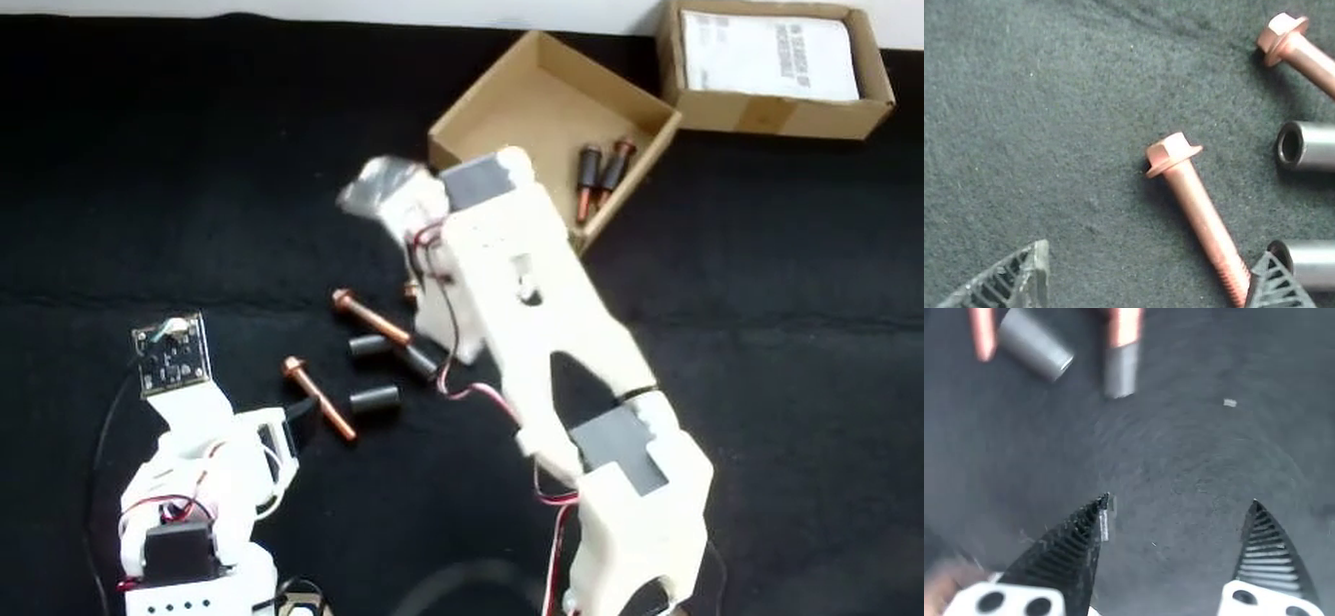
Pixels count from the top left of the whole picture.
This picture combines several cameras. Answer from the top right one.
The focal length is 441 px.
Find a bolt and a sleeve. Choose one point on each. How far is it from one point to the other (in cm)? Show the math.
Bolt: at (1199, 216), depth ~ 15.1 cm
Sleeve: at (1333, 264), depth ~ 14.7 cm
Difference in the image plane ~ 4.6 cm
Depth difference = 15.1 - 14.7 = 0.4 cm
Straight-line distance = sqrt(difference in the image plane**2 + depth difference**2) = sqrt(4.6**2 + 0.4**2) = 4.6 cm
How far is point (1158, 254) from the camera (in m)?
0.157
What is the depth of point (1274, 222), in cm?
16.3
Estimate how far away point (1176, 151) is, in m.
0.149
